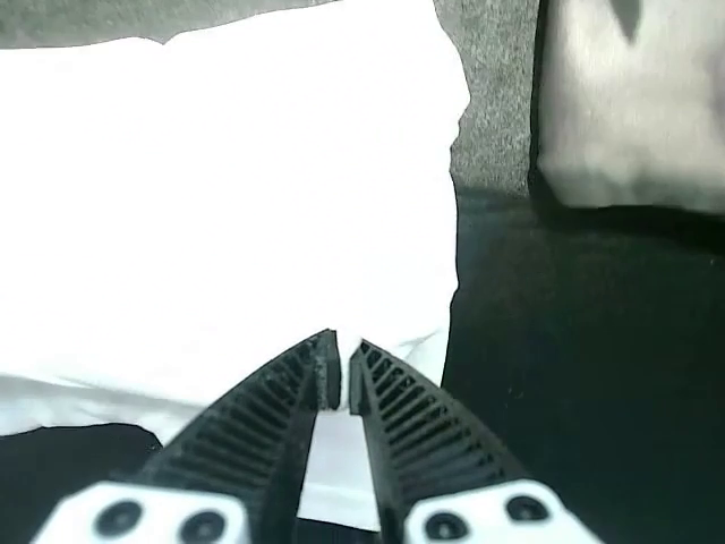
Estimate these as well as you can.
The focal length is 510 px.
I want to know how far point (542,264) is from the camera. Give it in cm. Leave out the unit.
22.1

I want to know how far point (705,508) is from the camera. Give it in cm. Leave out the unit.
24.2

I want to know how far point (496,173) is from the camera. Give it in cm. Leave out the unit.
21.5

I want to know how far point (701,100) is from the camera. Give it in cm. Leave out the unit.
18.9

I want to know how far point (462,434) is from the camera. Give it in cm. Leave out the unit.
9.6

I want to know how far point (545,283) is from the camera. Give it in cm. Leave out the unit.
22.2

